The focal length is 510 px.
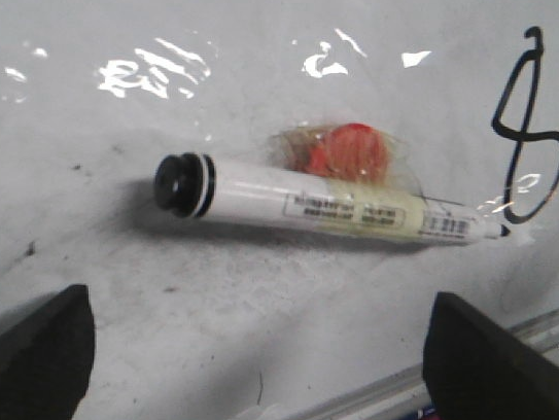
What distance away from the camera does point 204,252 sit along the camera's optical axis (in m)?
0.148

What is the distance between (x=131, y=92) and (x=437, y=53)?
4.06 inches

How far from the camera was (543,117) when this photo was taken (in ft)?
0.693

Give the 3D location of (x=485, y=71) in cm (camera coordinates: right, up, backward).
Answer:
(7.4, 5.0, -18.4)

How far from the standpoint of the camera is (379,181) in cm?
15.5

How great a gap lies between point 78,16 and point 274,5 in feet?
0.164

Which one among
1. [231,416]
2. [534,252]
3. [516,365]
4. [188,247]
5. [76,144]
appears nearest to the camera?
[516,365]

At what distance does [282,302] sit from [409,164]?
66mm

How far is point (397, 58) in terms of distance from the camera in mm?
161

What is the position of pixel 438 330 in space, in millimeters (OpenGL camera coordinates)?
(34, -26, -113)

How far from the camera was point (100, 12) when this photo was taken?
11.1 centimetres

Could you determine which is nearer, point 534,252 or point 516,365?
point 516,365

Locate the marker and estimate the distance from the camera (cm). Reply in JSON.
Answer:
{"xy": [316, 204], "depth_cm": 13.2}

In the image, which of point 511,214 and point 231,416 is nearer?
point 231,416

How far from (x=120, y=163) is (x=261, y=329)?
0.247ft

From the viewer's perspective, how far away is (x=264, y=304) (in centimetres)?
16.6

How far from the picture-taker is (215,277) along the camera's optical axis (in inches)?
6.02

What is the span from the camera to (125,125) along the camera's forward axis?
4.83 inches
